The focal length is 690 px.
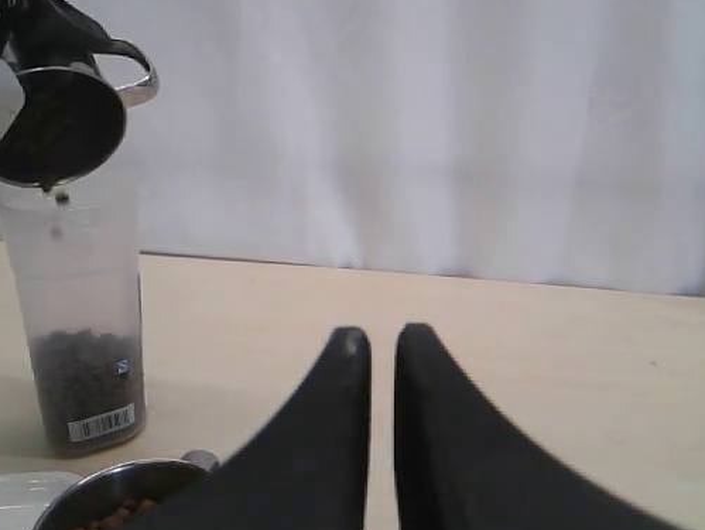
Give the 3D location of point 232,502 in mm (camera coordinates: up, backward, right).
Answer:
(-21, -65, -11)

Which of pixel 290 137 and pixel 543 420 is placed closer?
pixel 543 420

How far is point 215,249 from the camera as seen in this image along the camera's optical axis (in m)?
0.71

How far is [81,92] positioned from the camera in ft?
0.97

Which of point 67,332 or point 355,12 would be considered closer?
point 67,332

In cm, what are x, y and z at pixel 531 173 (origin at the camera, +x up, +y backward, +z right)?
(8.4, -63.5, 16.5)

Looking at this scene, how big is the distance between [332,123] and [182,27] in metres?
0.16

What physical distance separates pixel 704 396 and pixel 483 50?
1.064 ft

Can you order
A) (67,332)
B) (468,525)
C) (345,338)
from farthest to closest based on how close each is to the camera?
(67,332), (345,338), (468,525)

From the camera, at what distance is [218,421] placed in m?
0.48

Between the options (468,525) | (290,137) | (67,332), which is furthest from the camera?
(290,137)

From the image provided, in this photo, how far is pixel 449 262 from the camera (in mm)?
688

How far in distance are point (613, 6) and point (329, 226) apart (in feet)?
1.05

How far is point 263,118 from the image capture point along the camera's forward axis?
2.096 feet

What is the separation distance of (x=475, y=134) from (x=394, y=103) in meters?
0.08

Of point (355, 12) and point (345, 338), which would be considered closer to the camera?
point (345, 338)

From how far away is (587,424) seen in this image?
493 millimetres

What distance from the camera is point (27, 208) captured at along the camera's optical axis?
37.1 cm

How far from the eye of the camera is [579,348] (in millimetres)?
583

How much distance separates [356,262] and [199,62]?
0.24m

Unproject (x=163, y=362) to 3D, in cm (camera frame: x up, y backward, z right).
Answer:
(-7.5, -54.7, -14.6)

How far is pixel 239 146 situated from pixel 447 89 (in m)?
0.20

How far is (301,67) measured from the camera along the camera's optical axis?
61.3 cm
